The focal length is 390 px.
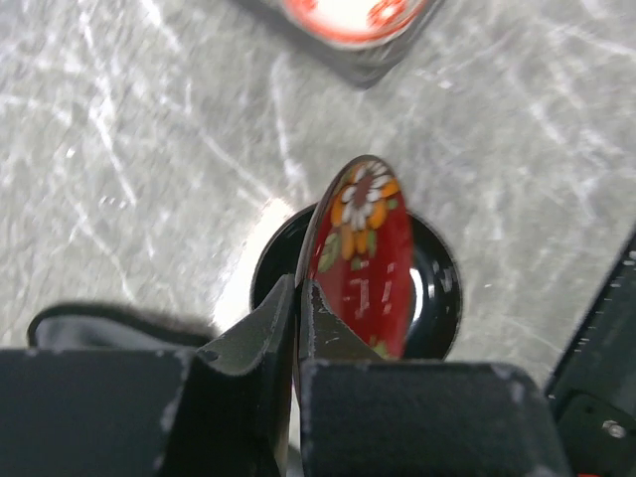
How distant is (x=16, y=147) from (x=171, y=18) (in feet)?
0.538

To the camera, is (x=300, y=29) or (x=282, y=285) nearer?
(x=282, y=285)

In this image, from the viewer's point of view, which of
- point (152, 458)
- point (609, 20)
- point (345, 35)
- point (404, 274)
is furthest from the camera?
point (609, 20)

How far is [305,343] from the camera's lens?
0.085 metres

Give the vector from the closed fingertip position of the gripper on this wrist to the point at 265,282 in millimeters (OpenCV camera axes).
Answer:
(-30, 12, 127)

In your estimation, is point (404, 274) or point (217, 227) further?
point (217, 227)

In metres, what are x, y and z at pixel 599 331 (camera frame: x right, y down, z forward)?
(0.228, 0.073, 0.310)

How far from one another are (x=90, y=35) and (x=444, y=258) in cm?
32.4

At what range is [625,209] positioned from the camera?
0.304 metres

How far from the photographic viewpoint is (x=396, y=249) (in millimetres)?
207

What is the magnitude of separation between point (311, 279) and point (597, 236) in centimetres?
28.1

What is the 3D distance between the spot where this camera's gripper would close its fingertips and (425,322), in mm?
161

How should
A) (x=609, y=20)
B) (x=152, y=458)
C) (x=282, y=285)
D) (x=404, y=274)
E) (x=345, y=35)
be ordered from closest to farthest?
(x=152, y=458)
(x=282, y=285)
(x=404, y=274)
(x=345, y=35)
(x=609, y=20)

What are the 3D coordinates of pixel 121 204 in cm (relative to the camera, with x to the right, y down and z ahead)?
(-15.8, -3.0, 31.4)

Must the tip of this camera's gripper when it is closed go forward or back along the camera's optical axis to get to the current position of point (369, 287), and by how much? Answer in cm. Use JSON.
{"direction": "forward", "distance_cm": 4.2}

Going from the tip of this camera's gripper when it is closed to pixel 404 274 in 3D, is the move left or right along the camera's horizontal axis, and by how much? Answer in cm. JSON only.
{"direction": "right", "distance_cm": 5.4}

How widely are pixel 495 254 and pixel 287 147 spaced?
0.186 meters

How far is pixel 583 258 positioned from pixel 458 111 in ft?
0.507

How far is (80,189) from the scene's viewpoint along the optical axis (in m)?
0.314

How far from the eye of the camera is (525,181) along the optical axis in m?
0.305

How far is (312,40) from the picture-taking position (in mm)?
302

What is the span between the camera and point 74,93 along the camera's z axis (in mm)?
309

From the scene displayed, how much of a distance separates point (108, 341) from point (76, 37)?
0.803 feet

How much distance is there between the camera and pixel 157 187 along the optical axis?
31.3 centimetres

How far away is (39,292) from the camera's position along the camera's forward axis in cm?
32.1

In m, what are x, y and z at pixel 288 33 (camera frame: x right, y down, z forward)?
(-0.022, -0.162, 0.302)

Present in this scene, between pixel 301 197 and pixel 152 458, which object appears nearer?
pixel 152 458
